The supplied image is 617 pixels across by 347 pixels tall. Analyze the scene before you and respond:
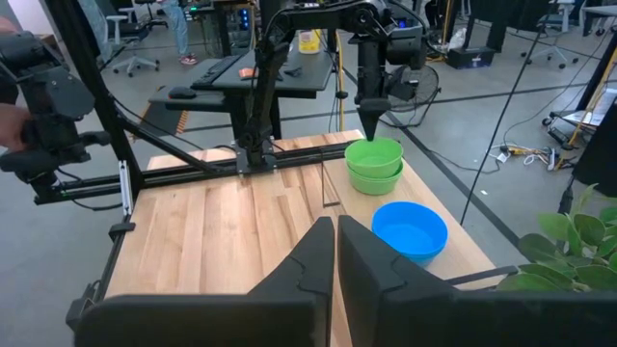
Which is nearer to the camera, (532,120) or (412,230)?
(412,230)

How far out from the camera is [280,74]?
1291 mm

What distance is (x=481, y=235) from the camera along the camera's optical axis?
183.8 centimetres

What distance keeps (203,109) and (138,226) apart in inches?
25.23

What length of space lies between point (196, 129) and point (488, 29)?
4575 millimetres

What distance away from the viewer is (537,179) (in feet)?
7.32

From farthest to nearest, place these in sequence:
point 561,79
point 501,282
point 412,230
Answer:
point 561,79
point 412,230
point 501,282

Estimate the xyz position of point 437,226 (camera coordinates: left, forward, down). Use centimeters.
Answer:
(-22.2, 52.7, 8.8)

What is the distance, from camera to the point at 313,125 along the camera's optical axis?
3.01 metres

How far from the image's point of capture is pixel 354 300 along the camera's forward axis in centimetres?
8.2

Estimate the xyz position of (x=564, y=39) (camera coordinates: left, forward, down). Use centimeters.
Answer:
(-375.5, 449.6, -197.7)

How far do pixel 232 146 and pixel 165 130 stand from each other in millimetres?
2213

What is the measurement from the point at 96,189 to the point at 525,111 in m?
3.59

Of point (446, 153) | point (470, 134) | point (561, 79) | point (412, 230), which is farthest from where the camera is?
point (561, 79)

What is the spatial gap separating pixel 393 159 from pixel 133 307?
0.69 m

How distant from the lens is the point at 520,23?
4493 millimetres

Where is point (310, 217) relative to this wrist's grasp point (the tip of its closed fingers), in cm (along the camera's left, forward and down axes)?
(-0.2, 71.3, 9.2)

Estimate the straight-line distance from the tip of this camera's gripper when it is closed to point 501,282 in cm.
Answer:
47.3

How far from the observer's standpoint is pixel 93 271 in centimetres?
172.4

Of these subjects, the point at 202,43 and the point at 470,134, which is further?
the point at 202,43

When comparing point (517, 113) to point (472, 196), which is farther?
point (517, 113)

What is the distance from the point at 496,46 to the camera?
4364 millimetres

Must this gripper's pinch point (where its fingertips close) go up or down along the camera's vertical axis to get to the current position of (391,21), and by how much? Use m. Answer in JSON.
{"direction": "up", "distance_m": 0.322}

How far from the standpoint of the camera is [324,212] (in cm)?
83.5

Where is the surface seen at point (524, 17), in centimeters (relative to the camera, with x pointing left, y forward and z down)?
(-313.7, 443.0, -225.4)

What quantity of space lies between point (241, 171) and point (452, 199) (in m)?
1.63

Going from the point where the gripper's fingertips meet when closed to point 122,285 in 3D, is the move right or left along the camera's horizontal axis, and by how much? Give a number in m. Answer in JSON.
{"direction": "left", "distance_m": 0.401}
